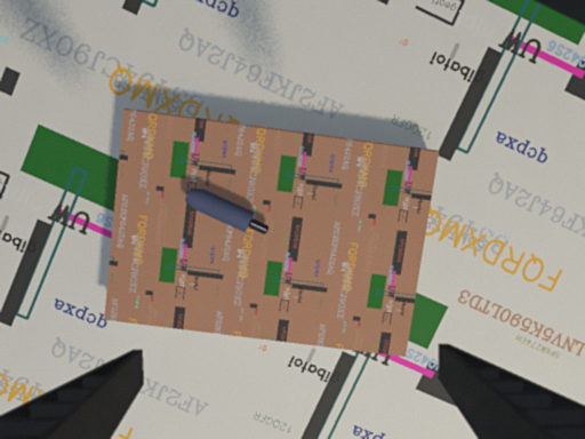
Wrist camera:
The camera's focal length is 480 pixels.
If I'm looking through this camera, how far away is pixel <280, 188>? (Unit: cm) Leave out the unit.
27.0

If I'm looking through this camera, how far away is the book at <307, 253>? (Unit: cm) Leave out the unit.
27.5

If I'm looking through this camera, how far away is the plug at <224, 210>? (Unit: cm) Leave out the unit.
25.9

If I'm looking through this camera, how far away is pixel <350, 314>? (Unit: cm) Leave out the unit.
27.9

